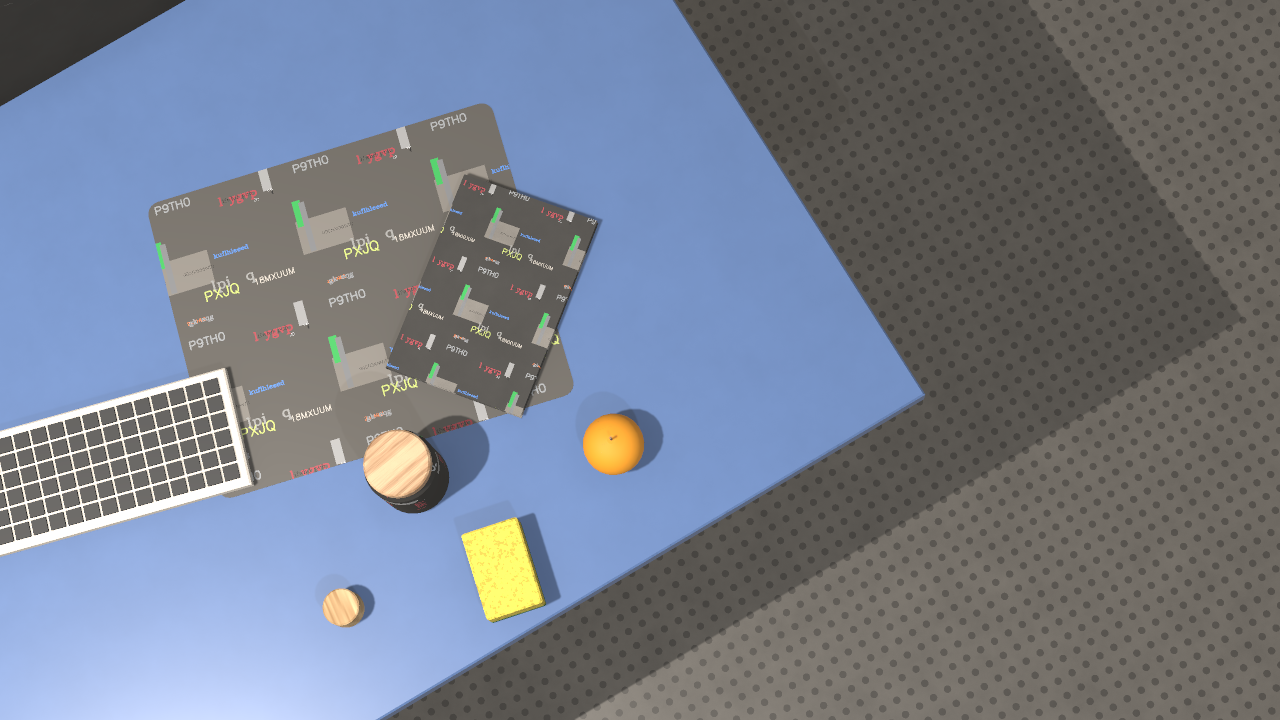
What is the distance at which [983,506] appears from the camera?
9.753 feet

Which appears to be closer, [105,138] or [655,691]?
[105,138]

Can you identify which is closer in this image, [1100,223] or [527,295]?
[527,295]

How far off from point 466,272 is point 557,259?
0.322ft

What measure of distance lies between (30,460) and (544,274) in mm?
578

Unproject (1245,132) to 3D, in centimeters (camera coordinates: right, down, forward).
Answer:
(88.1, -33.1, 306.0)

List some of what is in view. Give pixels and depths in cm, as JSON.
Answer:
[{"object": "jar", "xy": [406, 471], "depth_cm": 210.1}, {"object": "keyboard", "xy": [120, 461], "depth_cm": 221.8}]

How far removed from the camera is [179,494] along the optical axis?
7.241ft

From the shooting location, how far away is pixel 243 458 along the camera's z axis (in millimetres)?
2213

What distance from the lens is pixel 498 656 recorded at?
297.4 cm

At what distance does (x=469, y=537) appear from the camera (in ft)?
7.079

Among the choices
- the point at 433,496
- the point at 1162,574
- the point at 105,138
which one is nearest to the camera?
the point at 433,496

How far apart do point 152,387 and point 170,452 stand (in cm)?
8.1

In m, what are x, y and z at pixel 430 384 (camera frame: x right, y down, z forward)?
(-0.222, 0.026, 2.229)

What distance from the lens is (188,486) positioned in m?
2.210

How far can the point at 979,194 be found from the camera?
10.063 ft

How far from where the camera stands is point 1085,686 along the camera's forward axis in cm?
291.2

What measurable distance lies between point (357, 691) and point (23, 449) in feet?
1.453
